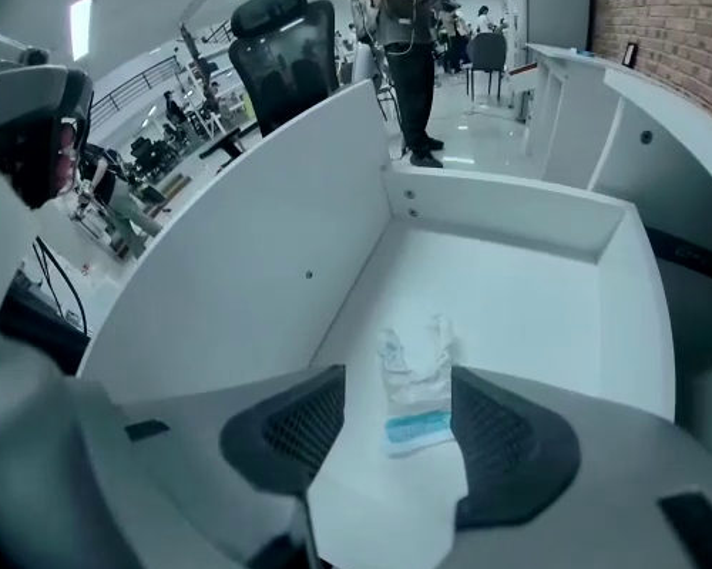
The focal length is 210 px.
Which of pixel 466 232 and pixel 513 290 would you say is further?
pixel 466 232

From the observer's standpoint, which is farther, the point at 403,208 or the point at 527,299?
the point at 403,208

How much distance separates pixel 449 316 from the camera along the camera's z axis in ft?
0.669

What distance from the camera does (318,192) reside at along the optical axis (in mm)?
179

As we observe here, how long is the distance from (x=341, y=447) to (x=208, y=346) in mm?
142

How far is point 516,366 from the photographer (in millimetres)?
158

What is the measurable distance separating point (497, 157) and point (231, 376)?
5.626ft

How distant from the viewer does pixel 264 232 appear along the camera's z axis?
0.150 m

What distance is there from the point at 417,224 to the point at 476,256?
9.2 cm

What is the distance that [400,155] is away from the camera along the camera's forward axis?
56.27 inches

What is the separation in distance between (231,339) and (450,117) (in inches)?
96.41

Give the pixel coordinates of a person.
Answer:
(410, 20)

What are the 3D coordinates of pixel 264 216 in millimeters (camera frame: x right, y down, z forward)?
(-66, -47, 145)

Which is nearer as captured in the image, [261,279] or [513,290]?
[261,279]

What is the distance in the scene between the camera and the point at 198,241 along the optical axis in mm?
115

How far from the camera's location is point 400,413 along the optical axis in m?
0.171

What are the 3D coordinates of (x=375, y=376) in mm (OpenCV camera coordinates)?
(17, 88, 200)

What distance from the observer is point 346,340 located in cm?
22.7
